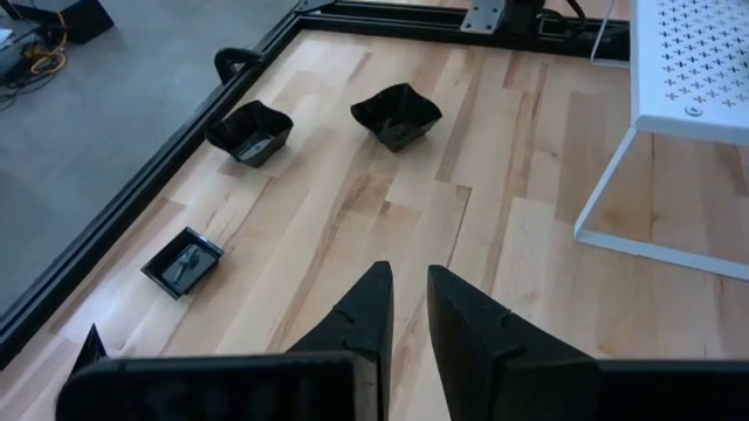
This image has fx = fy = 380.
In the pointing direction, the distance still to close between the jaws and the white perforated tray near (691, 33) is 22.7 centimeters.
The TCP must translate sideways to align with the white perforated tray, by 23.3 centimeters to the right.
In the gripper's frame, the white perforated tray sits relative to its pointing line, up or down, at 8.8 centimeters up.
